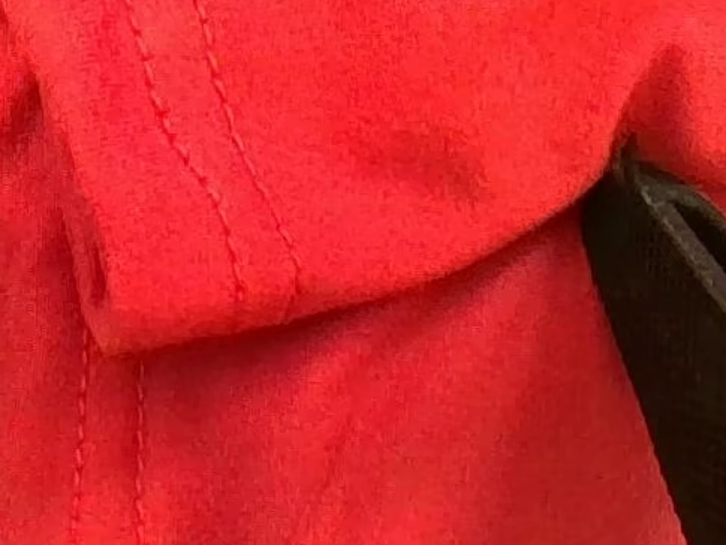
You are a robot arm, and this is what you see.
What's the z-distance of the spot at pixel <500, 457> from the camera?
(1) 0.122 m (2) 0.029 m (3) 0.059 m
1
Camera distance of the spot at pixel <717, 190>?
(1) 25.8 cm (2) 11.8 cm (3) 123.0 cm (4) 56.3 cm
2
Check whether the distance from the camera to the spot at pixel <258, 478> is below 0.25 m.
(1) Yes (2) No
1
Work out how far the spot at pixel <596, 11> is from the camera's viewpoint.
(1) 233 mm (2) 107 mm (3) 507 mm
2
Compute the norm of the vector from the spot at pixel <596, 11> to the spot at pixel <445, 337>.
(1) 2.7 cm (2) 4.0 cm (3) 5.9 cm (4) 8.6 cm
2
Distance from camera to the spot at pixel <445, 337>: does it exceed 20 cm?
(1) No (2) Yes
1
